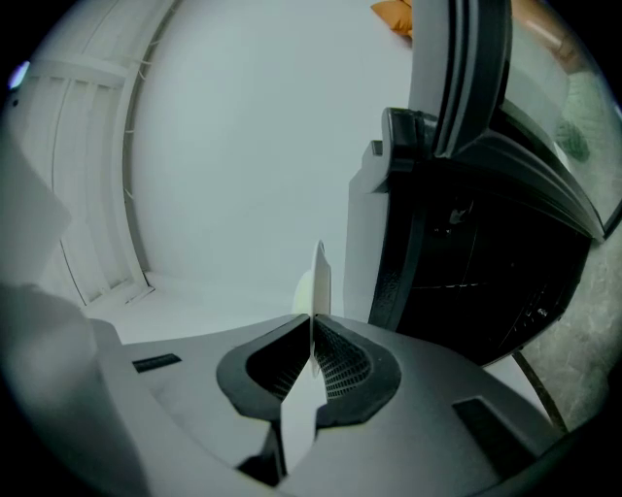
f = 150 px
Query: Find the depth of pixel 243,174. In millimeters, please. Tell me briefly.
Result: About 630 mm.
Query: For pixel 265,173 and pixel 297,322, how much farther from the camera is the first in millimeters? Tell me briefly.
Result: About 528 mm further away.
Query: Where along the depth axis is pixel 267,314, counting from the camera in millimeters? Answer in a sentence.
Result: That's 811 mm.
Query: Please compare pixel 380,173 and pixel 227,126 and say which is nearer to the camera. Tell me briefly.
Result: Should be pixel 380,173.
Query: does the camera sit more than 2000 mm from pixel 295,248
(yes/no)
Result: no
Query: How far is pixel 265,173 from pixel 227,126 in millimeters? Answer in a sentence.
Result: I get 342 mm.
Query: Tell me the distance between pixel 267,314 and pixel 295,248. In millimeters, please. Tell me briefly.
Result: Somewhere around 445 mm.
